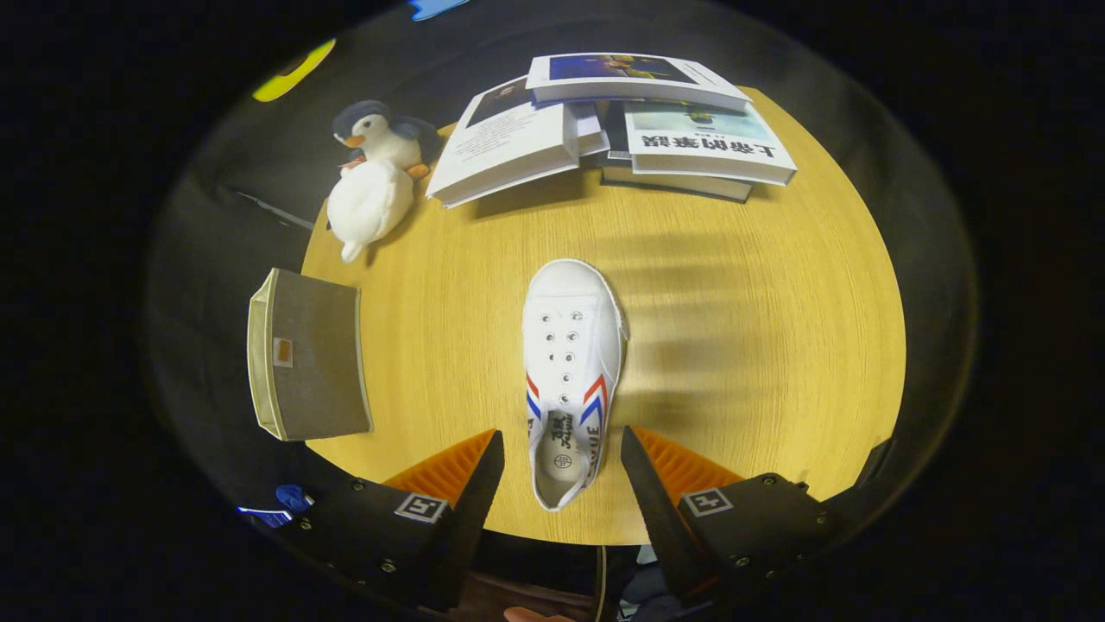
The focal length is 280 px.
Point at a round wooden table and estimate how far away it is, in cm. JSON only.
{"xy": [760, 345], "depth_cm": 21.0}
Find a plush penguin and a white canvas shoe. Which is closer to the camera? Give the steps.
Plush penguin: pixel (393, 147), depth ≈ 30.6 cm
White canvas shoe: pixel (570, 371), depth ≈ 21.1 cm
Depths: 21.1 < 30.6
Answer: white canvas shoe
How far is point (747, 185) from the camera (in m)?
0.20
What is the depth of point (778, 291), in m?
0.21
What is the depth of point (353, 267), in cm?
41.3
